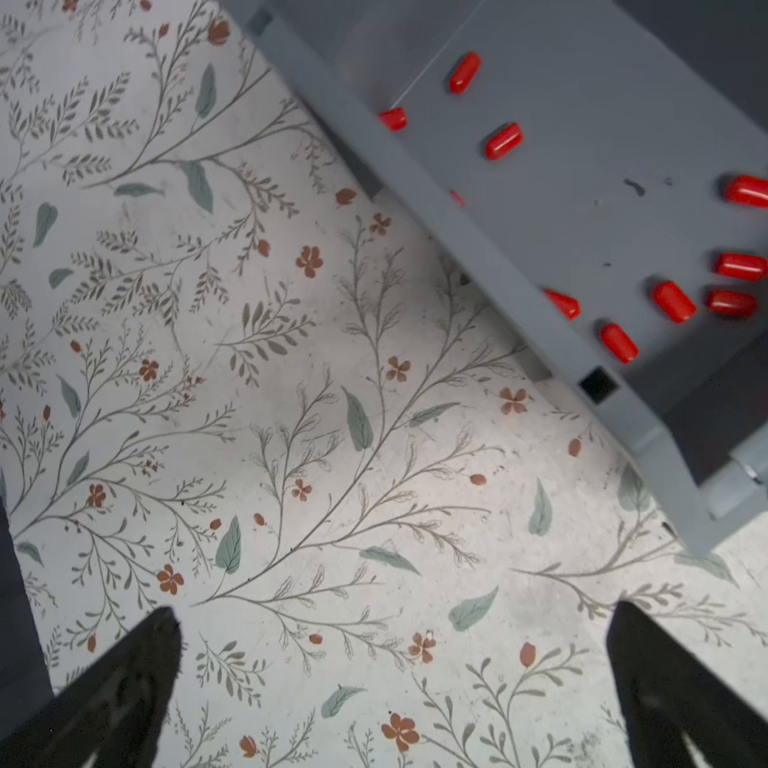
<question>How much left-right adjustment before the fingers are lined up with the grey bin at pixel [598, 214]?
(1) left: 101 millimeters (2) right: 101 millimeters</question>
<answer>(2)</answer>
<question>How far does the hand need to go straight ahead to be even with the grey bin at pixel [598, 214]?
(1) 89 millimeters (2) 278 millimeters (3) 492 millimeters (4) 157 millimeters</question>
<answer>(4)</answer>
